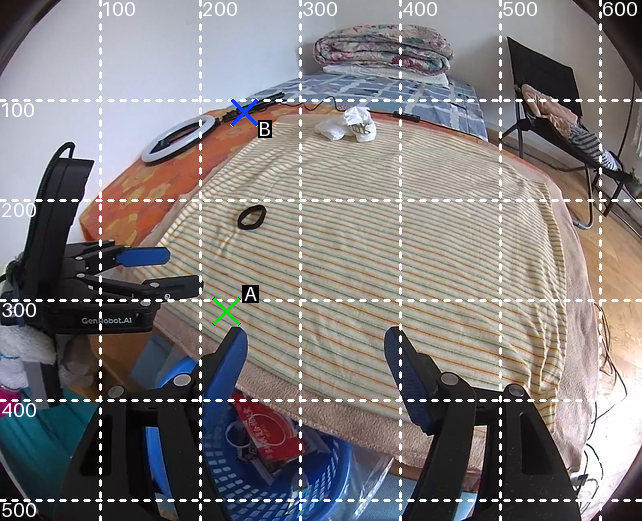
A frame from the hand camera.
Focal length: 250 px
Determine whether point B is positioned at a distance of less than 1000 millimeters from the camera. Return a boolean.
true
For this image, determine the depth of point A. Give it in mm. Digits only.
231
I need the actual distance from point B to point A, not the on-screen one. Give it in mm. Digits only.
642
